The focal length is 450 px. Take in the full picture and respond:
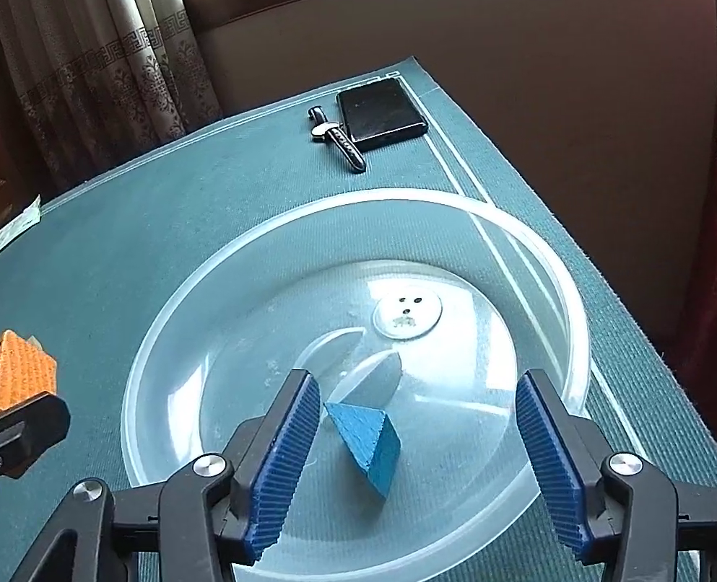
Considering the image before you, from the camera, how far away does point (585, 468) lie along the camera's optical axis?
0.074 metres

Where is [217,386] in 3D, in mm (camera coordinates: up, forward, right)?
(-54, 240, -80)

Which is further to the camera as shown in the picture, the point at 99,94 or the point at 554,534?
the point at 99,94

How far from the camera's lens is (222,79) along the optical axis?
0.907 meters

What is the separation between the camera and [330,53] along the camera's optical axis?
29.07 inches

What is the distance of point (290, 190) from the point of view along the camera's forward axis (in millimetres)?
376

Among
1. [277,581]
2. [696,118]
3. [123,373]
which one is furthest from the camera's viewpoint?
[696,118]

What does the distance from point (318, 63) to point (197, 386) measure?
0.714 m

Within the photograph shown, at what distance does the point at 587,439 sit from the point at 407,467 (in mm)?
107

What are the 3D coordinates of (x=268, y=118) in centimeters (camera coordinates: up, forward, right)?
(21.8, 53.4, -12.0)

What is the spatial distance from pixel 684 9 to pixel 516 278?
1.764 feet

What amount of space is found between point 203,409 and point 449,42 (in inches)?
25.30

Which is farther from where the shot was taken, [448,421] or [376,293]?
[376,293]

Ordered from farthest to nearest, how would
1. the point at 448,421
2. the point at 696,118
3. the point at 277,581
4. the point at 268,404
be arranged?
the point at 696,118
the point at 268,404
the point at 448,421
the point at 277,581

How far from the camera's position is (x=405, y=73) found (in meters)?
0.519

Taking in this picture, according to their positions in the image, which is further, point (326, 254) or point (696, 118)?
point (696, 118)

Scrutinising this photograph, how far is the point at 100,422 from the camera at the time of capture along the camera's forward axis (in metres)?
0.245

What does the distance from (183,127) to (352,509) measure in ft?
3.207

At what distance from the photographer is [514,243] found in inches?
8.34

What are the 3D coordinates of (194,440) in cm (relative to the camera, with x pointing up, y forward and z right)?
(-7.8, 21.5, -8.8)

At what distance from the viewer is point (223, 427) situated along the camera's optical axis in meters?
0.218

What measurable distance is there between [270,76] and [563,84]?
0.581 metres

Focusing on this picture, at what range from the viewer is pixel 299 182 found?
0.382m
